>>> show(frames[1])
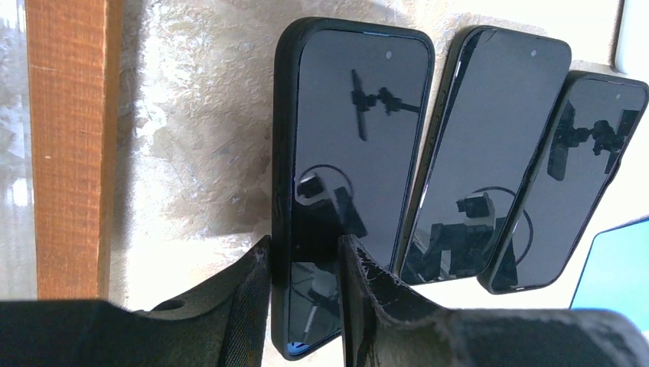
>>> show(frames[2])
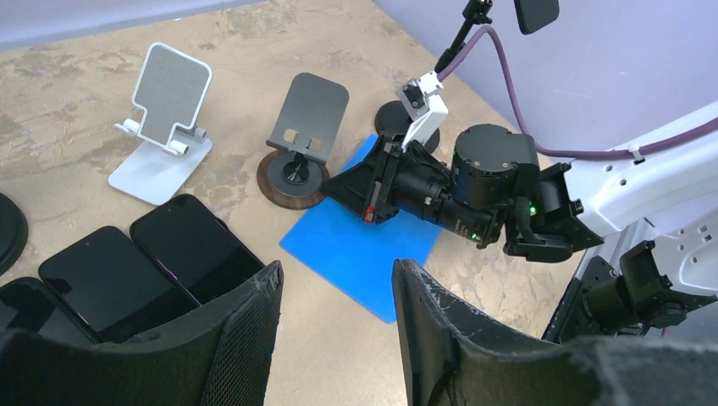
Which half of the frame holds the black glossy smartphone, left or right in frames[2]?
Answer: Left.
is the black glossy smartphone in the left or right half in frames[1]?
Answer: Right.
